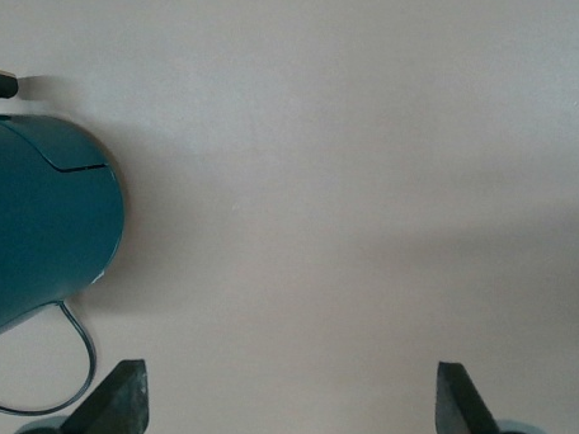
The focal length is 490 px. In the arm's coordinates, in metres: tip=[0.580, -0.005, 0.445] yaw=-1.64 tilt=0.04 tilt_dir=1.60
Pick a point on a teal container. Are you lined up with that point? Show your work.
Teal container: pixel (14, 227)
Going straight down, the gripper lands at: (327, 225)
Gap right in the image ≈ -0.256 m
Gap up in the image ≈ 0.028 m
Image right, in the arm's axes = (cos(yaw), sin(yaw)) = (cos(-1.64), sin(-1.64)) = (-0.069, -0.998)
Image up, in the arm's axes = (-sin(yaw), cos(yaw)) = (0.998, -0.069)
Move = gap right × image right + gap up × image up = -0.256 × (-0.069, -0.998) + 0.028 × (0.998, -0.069) = (0.046, 0.254) m
New position = tip + move = (0.580, -0.005) + (0.046, 0.254) = (0.626, 0.249) m
Length of the move = √(0.046² + 0.254²) = 0.258 m
Lined up (within 0.02 m)? 0.258 ≥ 0.02, so no
